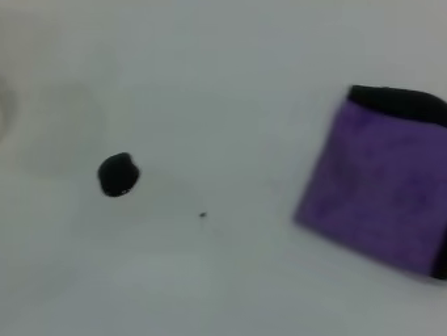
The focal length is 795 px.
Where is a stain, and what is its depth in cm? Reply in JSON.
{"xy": [118, 175], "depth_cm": 59.5}
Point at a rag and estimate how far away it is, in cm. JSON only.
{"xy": [399, 185], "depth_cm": 54.0}
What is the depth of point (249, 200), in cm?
56.3
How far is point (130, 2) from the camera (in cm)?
67.1
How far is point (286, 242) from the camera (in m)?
0.54
